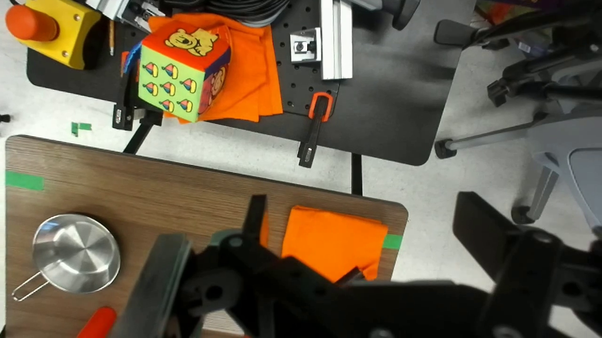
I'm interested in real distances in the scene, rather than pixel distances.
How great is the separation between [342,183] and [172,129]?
625mm

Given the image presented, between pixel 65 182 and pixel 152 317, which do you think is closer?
pixel 152 317

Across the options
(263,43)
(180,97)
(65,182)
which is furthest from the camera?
(65,182)

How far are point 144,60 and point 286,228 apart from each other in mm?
302

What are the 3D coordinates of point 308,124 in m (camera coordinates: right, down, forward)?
(0.009, -0.068, 0.508)

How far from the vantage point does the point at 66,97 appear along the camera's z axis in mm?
1183

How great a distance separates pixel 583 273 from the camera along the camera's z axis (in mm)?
112

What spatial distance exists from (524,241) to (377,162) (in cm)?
112.8

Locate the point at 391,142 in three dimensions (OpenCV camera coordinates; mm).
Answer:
(132, -42, 512)

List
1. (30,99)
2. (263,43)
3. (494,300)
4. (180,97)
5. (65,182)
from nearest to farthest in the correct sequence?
(494,300)
(180,97)
(263,43)
(65,182)
(30,99)

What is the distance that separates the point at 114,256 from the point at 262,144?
2.346 ft

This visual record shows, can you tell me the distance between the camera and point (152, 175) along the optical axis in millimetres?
529

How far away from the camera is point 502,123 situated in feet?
3.895

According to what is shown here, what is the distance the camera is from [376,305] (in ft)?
0.267

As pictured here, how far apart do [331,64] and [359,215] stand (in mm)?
233

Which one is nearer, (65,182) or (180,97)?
(180,97)

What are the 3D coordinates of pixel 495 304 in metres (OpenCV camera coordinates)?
(0.043, 0.030, 0.078)

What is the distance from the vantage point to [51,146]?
0.517 metres

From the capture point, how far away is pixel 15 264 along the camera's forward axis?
0.563 meters

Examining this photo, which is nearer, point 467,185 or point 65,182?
point 65,182

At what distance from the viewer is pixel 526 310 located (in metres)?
0.076

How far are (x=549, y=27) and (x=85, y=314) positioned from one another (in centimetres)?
76.3

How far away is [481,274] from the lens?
4.345 ft
